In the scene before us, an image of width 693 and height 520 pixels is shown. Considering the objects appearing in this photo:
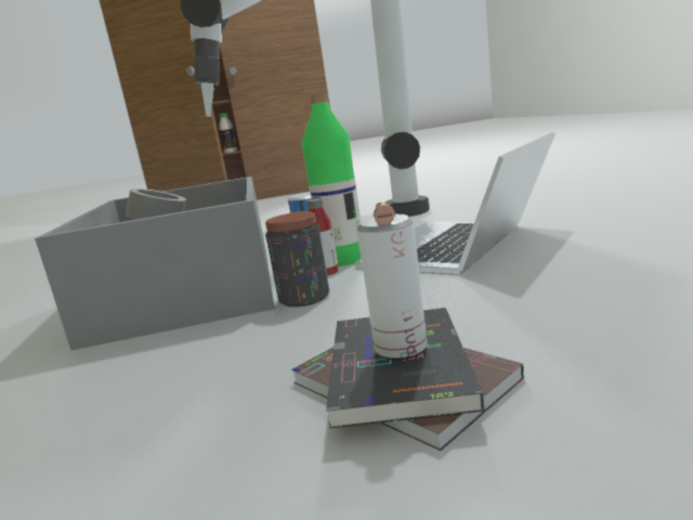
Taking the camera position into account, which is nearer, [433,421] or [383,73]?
[433,421]

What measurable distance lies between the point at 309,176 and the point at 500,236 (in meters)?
0.371

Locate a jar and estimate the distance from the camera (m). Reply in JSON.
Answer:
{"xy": [297, 259], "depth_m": 0.749}

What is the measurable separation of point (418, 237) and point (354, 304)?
324 mm

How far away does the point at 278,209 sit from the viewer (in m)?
1.708

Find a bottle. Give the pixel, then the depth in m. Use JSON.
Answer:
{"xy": [332, 177], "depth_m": 0.908}

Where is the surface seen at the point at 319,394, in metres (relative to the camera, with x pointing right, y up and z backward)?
(-0.027, -0.137, -0.518)

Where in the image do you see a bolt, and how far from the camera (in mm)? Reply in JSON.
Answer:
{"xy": [383, 213], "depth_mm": 450}

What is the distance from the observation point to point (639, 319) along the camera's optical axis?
575mm

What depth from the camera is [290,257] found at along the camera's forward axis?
74.7 cm

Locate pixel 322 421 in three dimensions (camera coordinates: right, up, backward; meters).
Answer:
(-0.023, -0.150, -0.472)

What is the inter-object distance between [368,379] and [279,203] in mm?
1442

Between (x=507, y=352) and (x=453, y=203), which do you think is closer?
(x=507, y=352)

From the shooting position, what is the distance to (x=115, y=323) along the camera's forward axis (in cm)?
74.4

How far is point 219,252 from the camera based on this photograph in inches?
29.39

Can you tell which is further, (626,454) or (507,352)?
(507,352)

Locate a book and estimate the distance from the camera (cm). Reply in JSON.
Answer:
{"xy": [400, 381], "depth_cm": 45.3}

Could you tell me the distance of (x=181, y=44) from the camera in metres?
1.677

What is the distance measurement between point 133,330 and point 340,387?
0.425m

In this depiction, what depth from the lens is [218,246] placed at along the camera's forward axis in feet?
2.441

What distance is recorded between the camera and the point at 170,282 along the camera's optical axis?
74.4 centimetres
